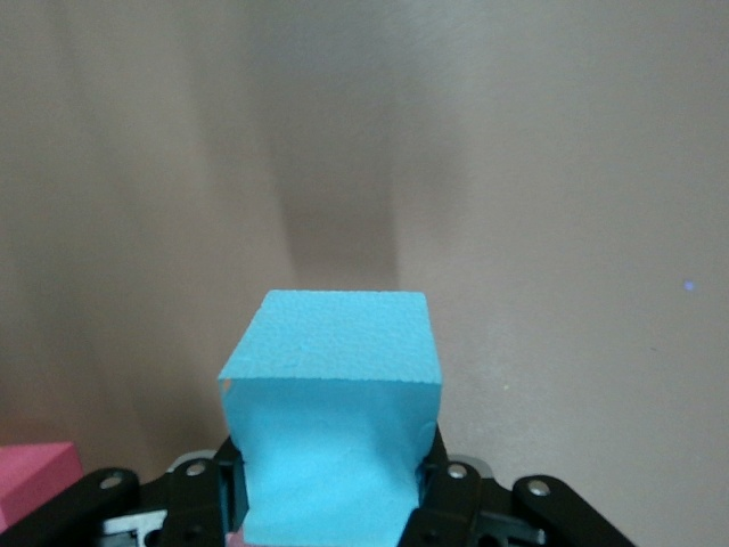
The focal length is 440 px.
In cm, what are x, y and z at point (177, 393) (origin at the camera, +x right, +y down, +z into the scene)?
(-13.1, 7.9, 30.1)

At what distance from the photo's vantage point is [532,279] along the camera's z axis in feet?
0.836

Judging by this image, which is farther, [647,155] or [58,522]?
[647,155]

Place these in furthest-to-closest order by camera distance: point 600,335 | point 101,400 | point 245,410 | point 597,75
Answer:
point 101,400 → point 600,335 → point 597,75 → point 245,410

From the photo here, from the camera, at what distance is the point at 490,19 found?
0.229m

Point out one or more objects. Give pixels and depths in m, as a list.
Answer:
- light blue cube [332,427]: 0.118 m

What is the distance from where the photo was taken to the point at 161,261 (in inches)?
11.09

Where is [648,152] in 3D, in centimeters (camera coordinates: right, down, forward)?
(14.9, -6.7, 23.3)

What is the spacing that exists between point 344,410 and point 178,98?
0.225 m

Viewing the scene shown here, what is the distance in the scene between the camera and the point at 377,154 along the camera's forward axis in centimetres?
25.0

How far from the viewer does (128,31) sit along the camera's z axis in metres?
0.253

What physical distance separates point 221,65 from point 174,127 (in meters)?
0.046

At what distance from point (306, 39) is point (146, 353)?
22.4 cm

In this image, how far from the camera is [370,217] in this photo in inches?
10.17

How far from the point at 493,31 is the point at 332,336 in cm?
19.1

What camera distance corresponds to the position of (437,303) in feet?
0.869

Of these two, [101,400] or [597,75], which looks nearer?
[597,75]

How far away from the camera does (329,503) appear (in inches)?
4.98
